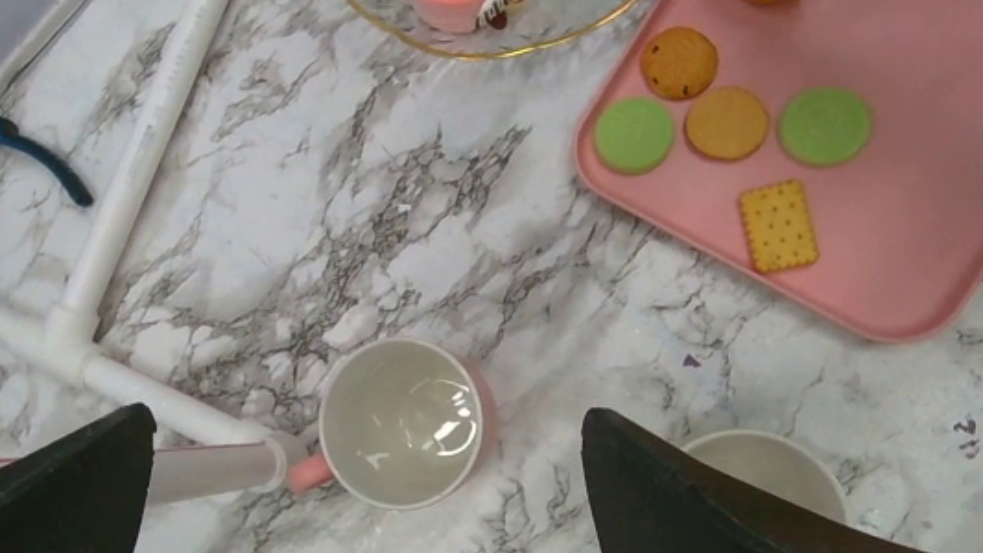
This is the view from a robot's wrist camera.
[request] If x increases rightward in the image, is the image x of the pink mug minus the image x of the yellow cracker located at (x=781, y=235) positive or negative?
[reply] Negative
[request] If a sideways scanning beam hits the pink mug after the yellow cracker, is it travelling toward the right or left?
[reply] Left
